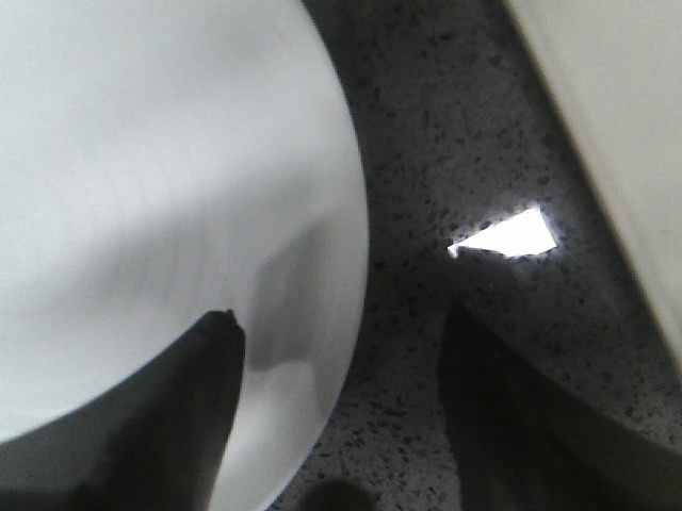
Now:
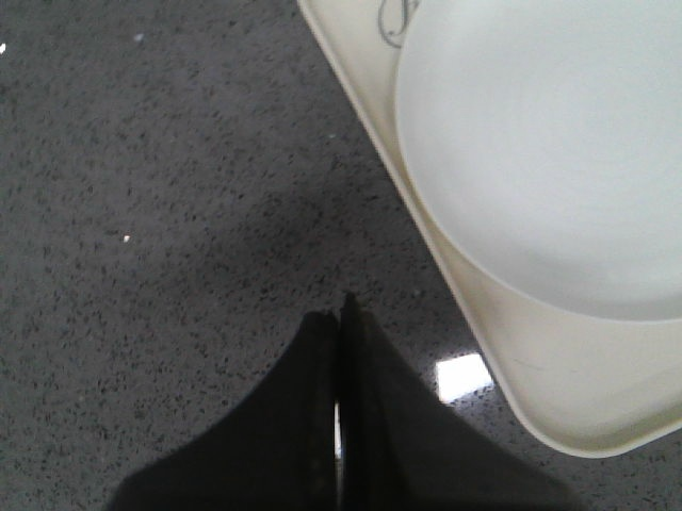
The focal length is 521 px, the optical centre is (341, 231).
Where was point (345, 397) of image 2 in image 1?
on the gripper
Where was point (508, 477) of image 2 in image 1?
on the gripper
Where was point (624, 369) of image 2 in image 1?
out of view
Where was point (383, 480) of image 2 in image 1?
on the gripper
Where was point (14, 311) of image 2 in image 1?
out of view
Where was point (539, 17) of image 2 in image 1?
out of view
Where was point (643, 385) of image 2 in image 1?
out of view
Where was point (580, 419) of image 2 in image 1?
out of view
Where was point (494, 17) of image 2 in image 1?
out of view
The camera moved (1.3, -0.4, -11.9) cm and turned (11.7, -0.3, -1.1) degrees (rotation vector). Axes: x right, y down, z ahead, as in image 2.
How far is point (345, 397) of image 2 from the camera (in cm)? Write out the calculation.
Same point in image 1: it moves with the camera, so can't triangulate
Estimated depth ≈ 10.2 cm
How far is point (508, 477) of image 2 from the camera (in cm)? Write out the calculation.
Same point in image 1: it moves with the camera, so can't triangulate
Estimated depth ≈ 6.1 cm
